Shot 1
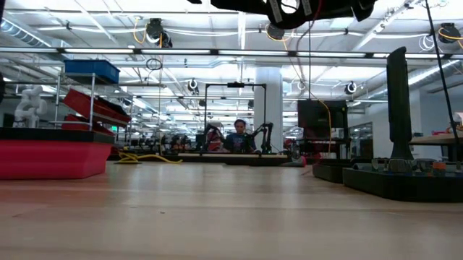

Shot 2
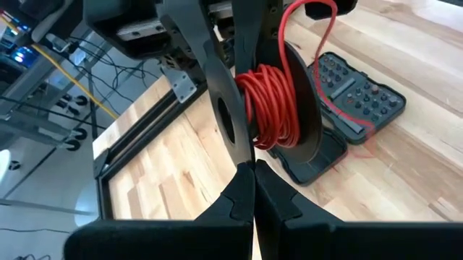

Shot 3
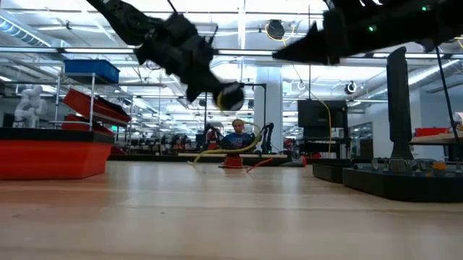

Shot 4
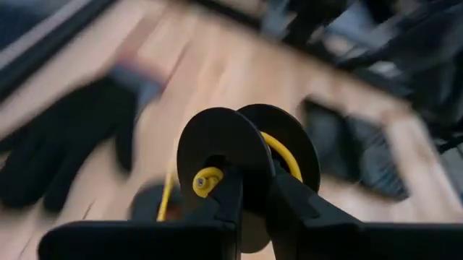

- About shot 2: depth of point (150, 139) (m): 0.563
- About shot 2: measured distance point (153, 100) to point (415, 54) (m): 0.560
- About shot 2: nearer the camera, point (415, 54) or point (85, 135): point (415, 54)
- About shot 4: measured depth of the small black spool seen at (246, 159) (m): 0.096
